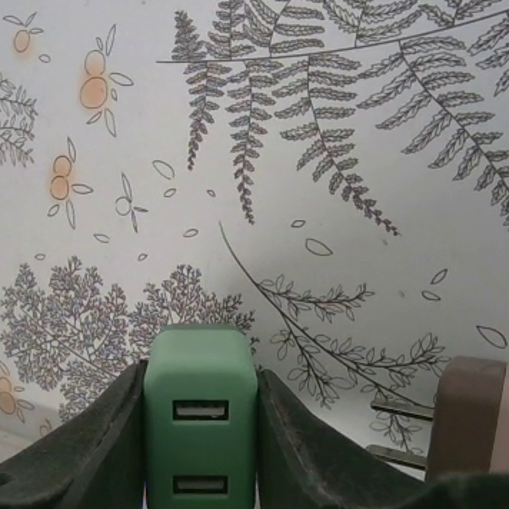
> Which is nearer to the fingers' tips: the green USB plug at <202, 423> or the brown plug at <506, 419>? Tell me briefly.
The green USB plug is the nearer one.
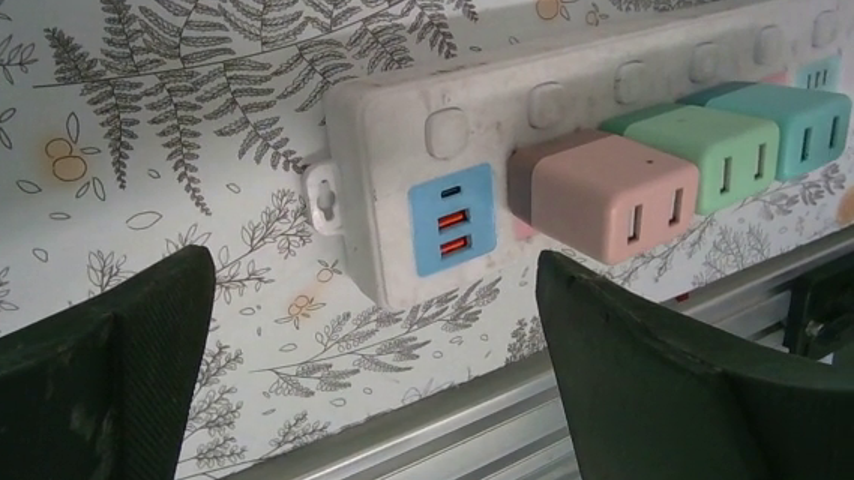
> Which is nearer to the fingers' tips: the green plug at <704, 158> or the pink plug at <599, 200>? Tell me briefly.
The pink plug is the nearer one.
